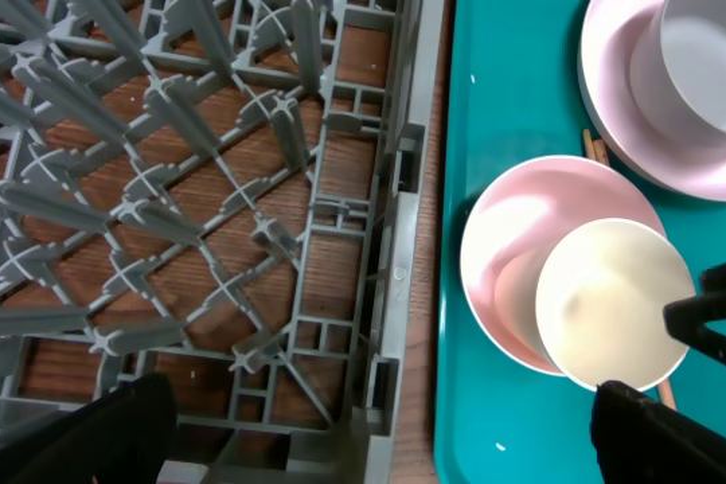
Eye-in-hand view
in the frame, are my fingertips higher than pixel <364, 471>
yes
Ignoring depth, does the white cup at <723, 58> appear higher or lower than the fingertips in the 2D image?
higher
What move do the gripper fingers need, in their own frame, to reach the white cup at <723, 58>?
right: 24.2 centimetres, up: 5.5 centimetres, forward: 26.6 centimetres
